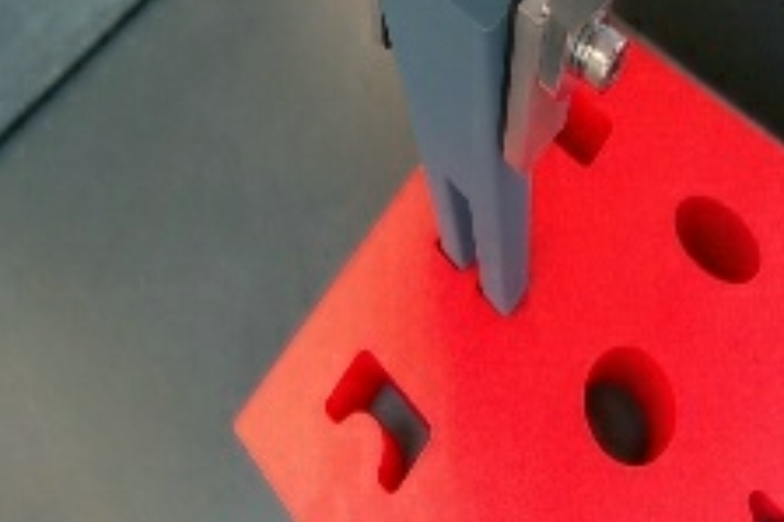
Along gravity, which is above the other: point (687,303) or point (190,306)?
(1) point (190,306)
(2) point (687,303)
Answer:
(2) point (687,303)
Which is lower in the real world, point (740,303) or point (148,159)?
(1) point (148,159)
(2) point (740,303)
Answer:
(1) point (148,159)
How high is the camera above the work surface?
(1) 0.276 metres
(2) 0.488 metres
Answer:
(1) 0.276 metres
